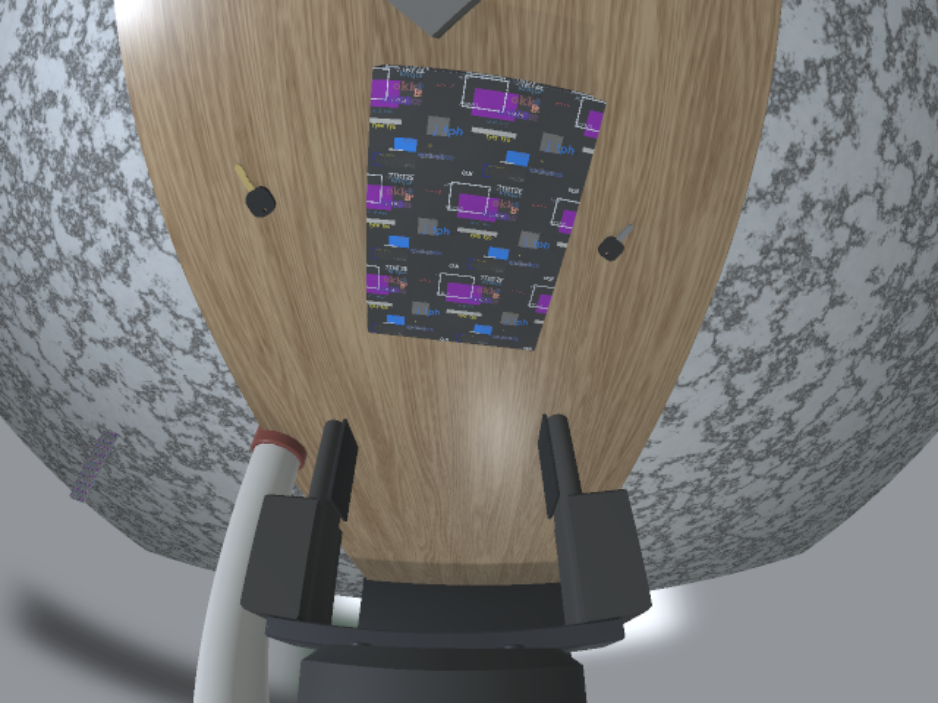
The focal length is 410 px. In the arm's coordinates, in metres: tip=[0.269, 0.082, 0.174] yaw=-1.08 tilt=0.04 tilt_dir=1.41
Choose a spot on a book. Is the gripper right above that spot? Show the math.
Book: pixel (471, 201)
Where the gripper would land: (461, 198)
Gap right in the image ≈ 0.008 m
Gap up in the image ≈ -0.003 m
Image right, in the arm's axes = (cos(yaw), sin(yaw)) = (cos(-1.08), sin(-1.08)) = (0.471, -0.882)
Image up, in the arm's axes = (-sin(yaw), cos(yaw)) = (0.882, 0.471)
Move = gap right × image right + gap up × image up = 0.008 × (0.471, -0.882) + (-0.003) × (0.882, 0.471) = (0.001, -0.008) m
Goal = tip + move = (0.269, 0.082) + (0.001, -0.008) = (0.270, 0.074) m
Length of the move = √(0.001² + (-0.008)²) = 0.008 m
Lined up (within 0.02 m)? 0.008 < 0.02, so yes
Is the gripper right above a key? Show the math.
Key: pixel (614, 245)
Where the gripper would land: (461, 198)
Gap right in the image ≈ 0.136 m
Gap up in the image ≈ -0.057 m
Image right, in the arm's axes = (cos(yaw), sin(yaw)) = (cos(-1.08), sin(-1.08)) = (0.471, -0.882)
Image up, in the arm's axes = (-sin(yaw), cos(yaw)) = (0.882, 0.471)
Move = gap right × image right + gap up × image up = 0.136 × (0.471, -0.882) + (-0.057) × (0.882, 0.471) = (0.014, -0.147) m
Goal = tip + move = (0.269, 0.082) + (0.014, -0.147) = (0.283, -0.065) m
Length of the move = √(0.014² + (-0.147)²) = 0.148 m
Lined up (within 0.02 m)? 0.148 ≥ 0.02, so no
